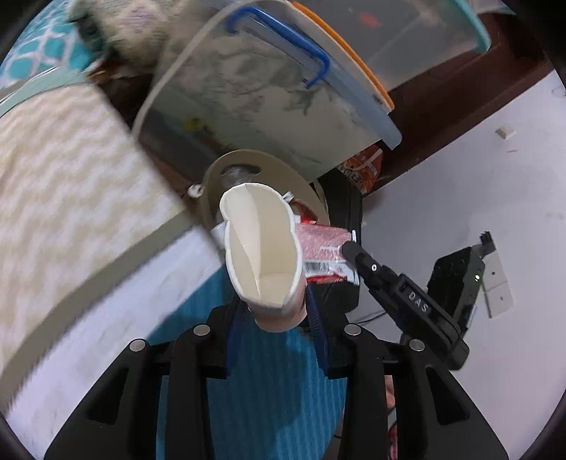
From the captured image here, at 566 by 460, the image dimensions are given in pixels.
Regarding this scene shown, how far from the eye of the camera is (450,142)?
0.760m

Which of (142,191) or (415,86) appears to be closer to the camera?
(142,191)

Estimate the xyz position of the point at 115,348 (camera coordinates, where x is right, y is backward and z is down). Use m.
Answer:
(-0.110, -0.102, 0.075)

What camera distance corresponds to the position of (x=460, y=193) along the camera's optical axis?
64.7cm

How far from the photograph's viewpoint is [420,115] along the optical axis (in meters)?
0.830

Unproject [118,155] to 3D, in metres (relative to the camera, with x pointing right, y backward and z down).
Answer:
(-0.162, -0.166, -0.084)

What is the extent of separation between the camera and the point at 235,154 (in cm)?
28.7

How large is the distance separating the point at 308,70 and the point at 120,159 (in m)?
0.257

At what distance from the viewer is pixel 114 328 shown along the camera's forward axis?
10.8 centimetres

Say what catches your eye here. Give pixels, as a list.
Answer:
- pink-and-white paper cup [262,248]

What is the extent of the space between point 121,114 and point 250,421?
541 mm

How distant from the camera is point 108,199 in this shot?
144 mm

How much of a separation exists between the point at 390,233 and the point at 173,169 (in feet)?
2.856

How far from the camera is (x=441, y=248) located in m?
0.638

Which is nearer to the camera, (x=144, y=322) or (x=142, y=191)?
(x=144, y=322)

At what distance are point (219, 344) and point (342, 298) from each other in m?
0.675

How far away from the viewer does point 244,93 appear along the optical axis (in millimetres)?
276

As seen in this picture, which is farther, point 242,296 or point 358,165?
point 358,165
